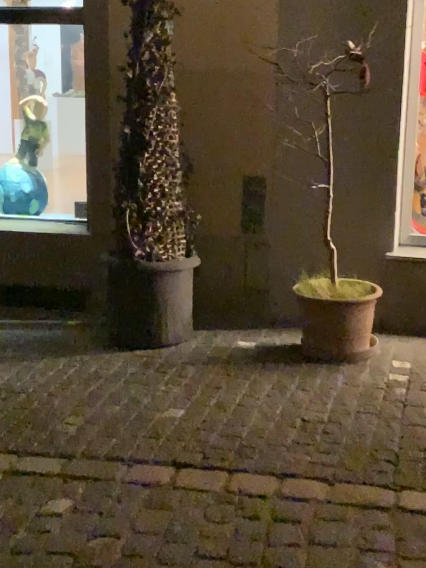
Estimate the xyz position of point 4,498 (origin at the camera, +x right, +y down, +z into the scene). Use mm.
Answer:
(-785, 806, 3317)

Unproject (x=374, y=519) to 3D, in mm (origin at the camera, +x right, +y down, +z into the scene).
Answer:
(567, 826, 3101)

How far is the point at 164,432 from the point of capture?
388cm

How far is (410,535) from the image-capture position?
2.99 m

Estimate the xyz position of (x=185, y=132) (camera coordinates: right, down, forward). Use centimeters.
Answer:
(-16, -86, 496)

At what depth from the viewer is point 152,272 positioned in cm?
492

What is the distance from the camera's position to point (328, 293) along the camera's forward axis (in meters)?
4.61

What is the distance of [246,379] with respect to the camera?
4466 millimetres

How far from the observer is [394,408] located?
159 inches

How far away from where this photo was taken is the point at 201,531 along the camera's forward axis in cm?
304

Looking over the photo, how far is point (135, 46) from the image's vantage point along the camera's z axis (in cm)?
485

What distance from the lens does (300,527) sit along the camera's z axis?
10.0 feet
